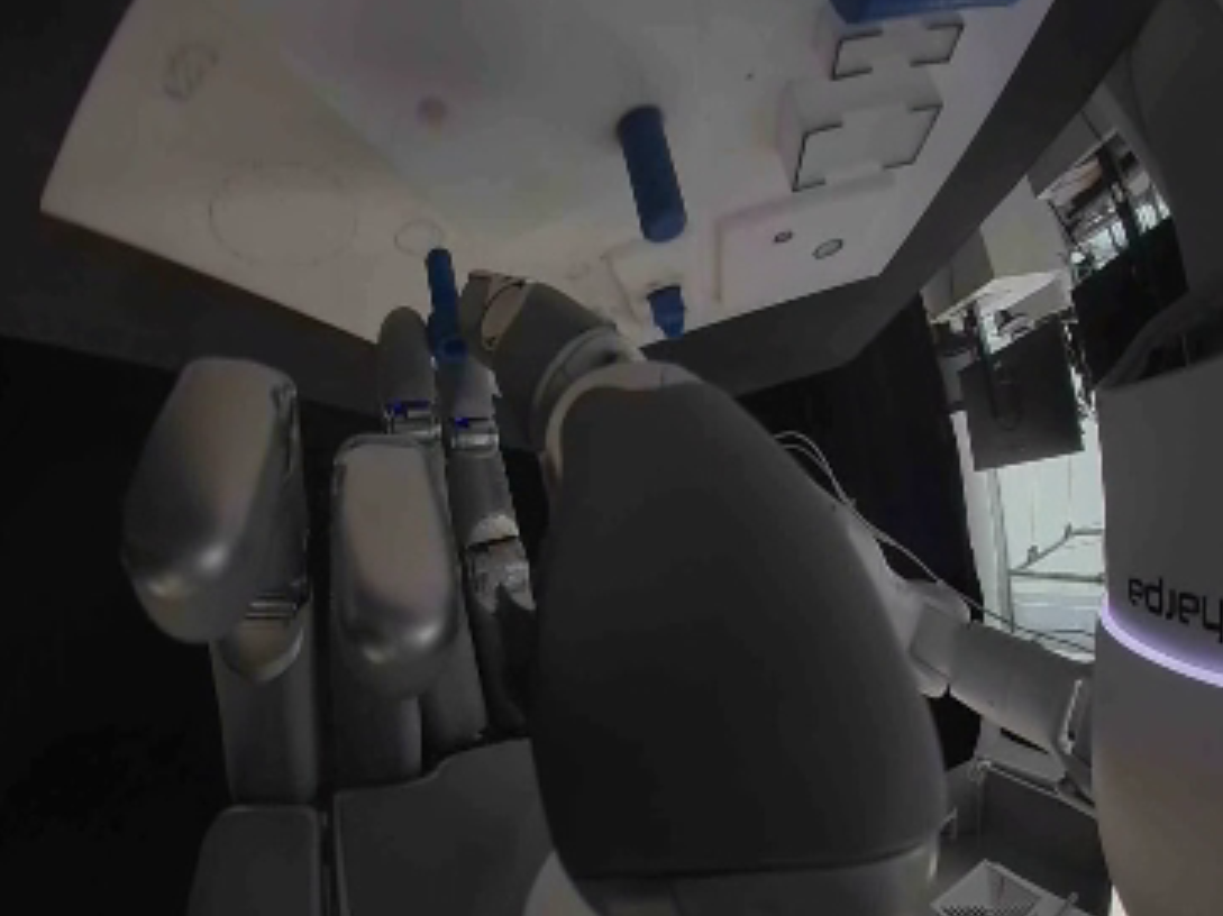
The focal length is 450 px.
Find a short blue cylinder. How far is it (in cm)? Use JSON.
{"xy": [658, 193], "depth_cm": 13.2}
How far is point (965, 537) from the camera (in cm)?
112.6
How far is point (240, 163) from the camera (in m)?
0.12
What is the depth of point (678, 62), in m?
0.12
